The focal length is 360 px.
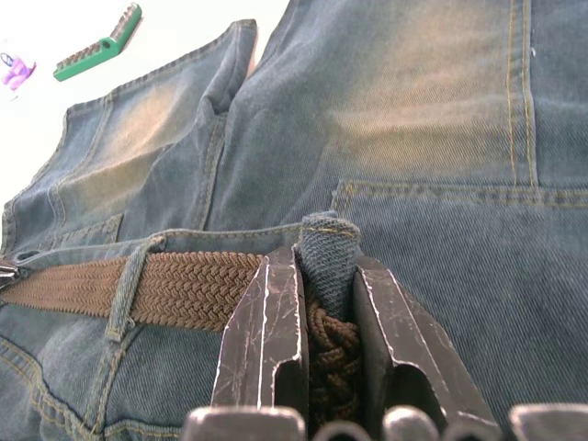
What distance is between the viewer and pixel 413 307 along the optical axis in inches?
2.70

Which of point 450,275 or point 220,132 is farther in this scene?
point 220,132

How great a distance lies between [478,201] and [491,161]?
0.023 m

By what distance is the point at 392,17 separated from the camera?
25.0 centimetres

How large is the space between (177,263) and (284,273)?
0.069 meters

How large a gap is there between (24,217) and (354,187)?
324mm

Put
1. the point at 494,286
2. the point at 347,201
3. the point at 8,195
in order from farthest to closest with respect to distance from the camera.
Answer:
the point at 8,195 > the point at 347,201 > the point at 494,286

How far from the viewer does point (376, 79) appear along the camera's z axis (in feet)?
0.745

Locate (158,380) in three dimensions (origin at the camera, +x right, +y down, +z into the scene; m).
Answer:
(-0.052, 0.061, 0.134)

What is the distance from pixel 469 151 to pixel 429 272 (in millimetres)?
66

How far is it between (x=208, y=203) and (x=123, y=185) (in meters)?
0.104

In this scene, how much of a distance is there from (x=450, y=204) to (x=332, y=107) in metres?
0.105

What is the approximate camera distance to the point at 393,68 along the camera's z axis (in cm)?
22.6

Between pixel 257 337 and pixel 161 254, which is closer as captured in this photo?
pixel 257 337

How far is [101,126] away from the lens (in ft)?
1.254

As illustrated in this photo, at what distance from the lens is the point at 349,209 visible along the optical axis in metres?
0.183

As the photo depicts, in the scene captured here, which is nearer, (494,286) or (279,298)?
(279,298)

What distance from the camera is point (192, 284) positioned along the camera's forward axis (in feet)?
0.390

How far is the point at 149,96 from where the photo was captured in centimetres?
36.5

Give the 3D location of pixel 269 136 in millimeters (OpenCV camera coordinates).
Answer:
(-17, -53, 237)

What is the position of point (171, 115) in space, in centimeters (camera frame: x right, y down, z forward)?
(-10.8, -8.8, 30.9)

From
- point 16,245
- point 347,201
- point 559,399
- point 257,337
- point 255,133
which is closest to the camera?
point 257,337

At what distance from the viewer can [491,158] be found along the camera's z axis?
16.5 cm
